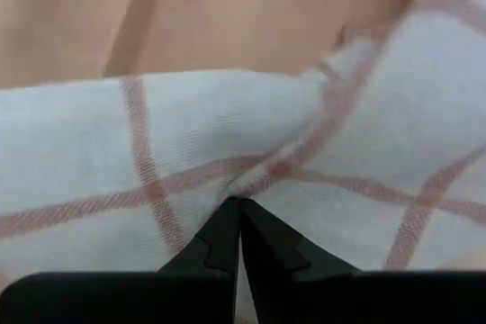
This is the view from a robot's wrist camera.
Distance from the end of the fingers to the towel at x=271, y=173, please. 0.020 m
